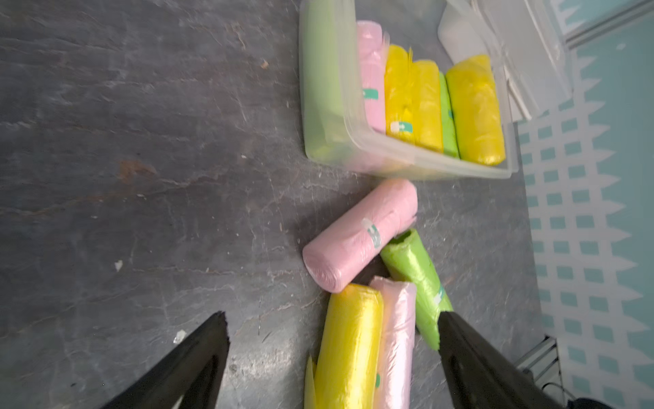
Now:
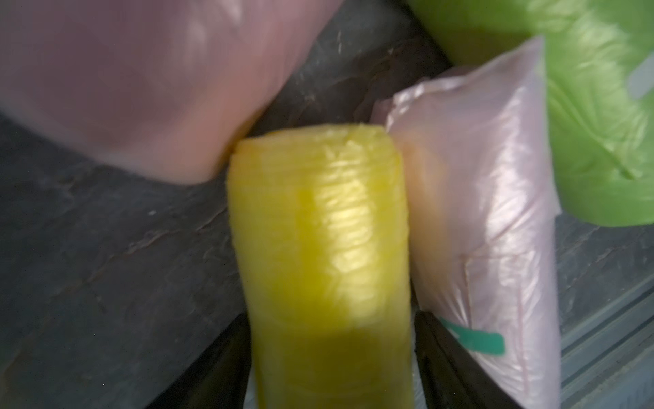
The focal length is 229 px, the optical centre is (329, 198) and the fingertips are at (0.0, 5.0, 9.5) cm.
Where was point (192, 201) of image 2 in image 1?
[305, 295]
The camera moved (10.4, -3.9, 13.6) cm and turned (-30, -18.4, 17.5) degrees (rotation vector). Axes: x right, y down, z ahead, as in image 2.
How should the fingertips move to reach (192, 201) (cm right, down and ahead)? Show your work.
Same point in image 1: (305, 295)
Lens distortion: small
With the camera's turn undone = (305, 295) rotated by (30, 18.4, -17.5) degrees = (390, 163)
Parallax in x = 390 - 192 = 198 px
Pixels from centre = 390 - 329 = 61 px
Depth = (focal length × move right - pixels from centre × move ahead) / parallax = (229 × 10.4 - 61 × 13.6) / 198 = (2381.6 - 829.6) / 198 = 1552 / 198 = 7.8 cm
Right of the camera = (x - centre x) × depth / focal length = (192 - 329) × 7.8 / 229 = -4.7 cm
Down from the camera = (y - centre y) × depth / focal length = (201 - 198) × 7.8 / 229 = 0.1 cm
Offset = (right, down, depth) - fingertips = (-4.7, 0.1, 7.8) - (0.0, 5.0, 9.5) = (-4.7, -4.9, -1.7) cm
Between the fingers? no
